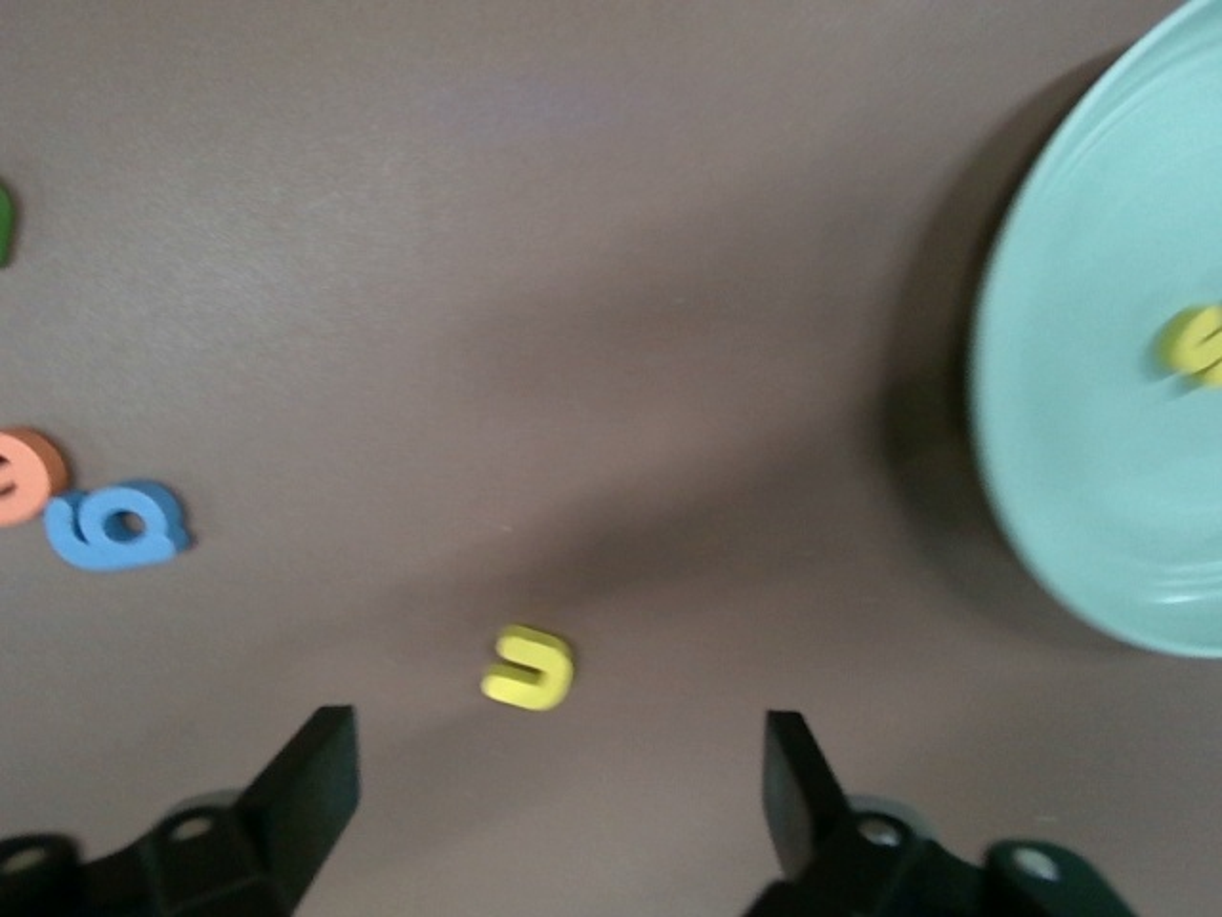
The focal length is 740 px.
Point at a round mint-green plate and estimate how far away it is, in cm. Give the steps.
Pixel: (1096, 440)
Edge pixels: (1095, 85), (1095, 625)
Size in pixels = 625 - 85 = 540 px
True size: about 15.3 cm
Distance = focal length * true size / size in pixels = 740 * 15.3 / 540 = 21.0 cm
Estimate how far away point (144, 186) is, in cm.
19.8
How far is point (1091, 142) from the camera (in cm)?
20.5
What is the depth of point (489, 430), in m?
0.221
